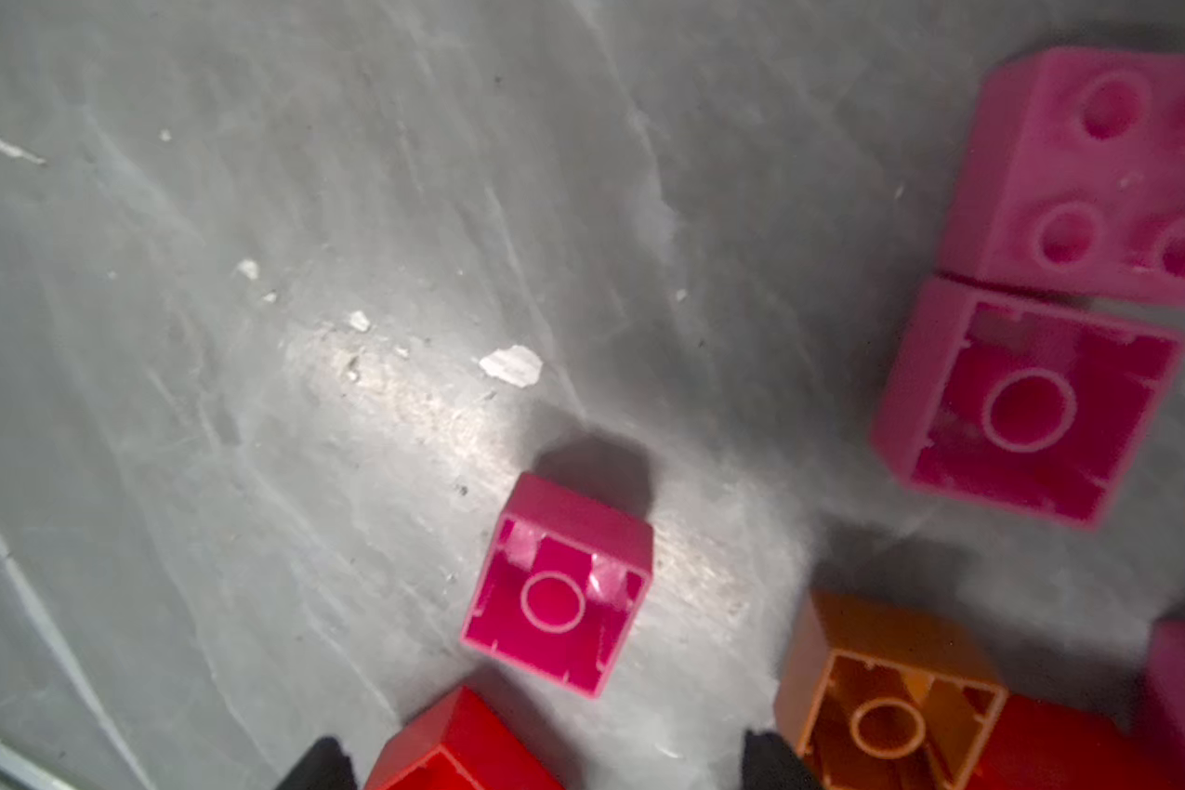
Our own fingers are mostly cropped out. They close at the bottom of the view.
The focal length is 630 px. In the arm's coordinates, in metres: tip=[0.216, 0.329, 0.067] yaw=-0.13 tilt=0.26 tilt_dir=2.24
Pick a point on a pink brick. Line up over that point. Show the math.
Pink brick: pixel (1115, 153)
Going straight down, the gripper lands at: (581, 622)
Gap right in the picture ≈ 0.077 m
Gap up in the picture ≈ 0.085 m
Picture right, in the arm's axes = (cos(yaw), sin(yaw)) = (cos(-0.13), sin(-0.13)) = (0.992, -0.130)
Picture up, in the arm's axes = (-sin(yaw), cos(yaw)) = (0.130, 0.992)
Move = gap right * picture right + gap up * picture up = 0.077 * (0.992, -0.130) + 0.085 * (0.130, 0.992) = (0.087, 0.074) m
Goal = tip + move = (0.216, 0.329) + (0.087, 0.074) = (0.303, 0.403) m
Distance to move = sqrt(0.087^2 + 0.074^2) = 0.114 m
Lined up before the move (within 0.02 m)? 0.114 >= 0.02, so no
